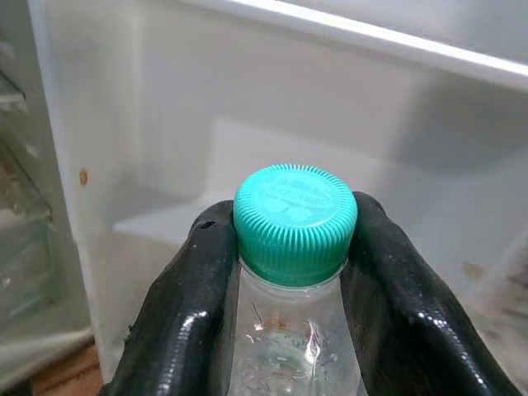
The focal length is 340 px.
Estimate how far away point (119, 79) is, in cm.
26.8
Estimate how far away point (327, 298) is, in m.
0.088
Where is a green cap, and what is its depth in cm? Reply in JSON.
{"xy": [295, 212], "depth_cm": 7.9}
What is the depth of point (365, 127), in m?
0.264
